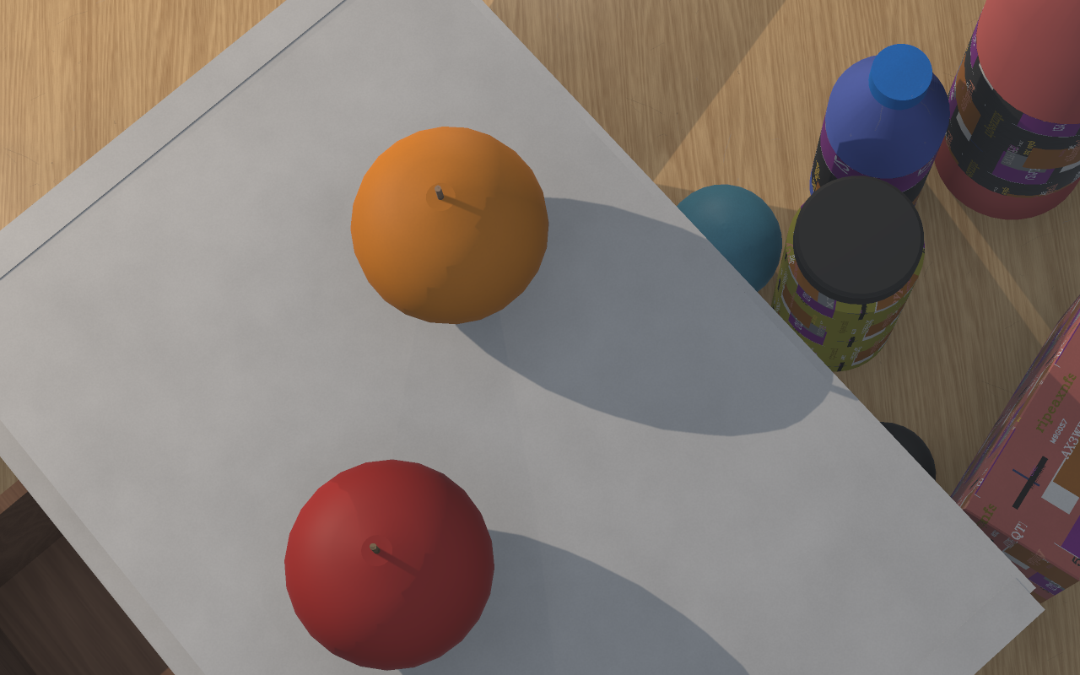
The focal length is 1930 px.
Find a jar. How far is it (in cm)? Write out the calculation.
Location: (849, 268)
Opposite edges: (786, 241), (906, 299)
Span in pixels = √((906 - 786)² + (299 - 241)²) = 133 px
Physical span ≈ 6.7 cm
Depth = focal length · physical span / span in pixels = 1930 · 6.7 / 133 = 97.2 cm
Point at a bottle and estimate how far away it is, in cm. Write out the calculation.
Location: (883, 121)
Opposite edges: (826, 111), (942, 139)
Span in pixels = √((942 - 826)² + (139 - 111)²) = 119 px
Physical span ≈ 6.1 cm
Depth = focal length · physical span / span in pixels = 1930 · 6.1 / 119 = 98.9 cm
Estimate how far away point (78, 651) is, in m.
1.06
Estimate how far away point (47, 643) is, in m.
1.06
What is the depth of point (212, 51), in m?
1.17
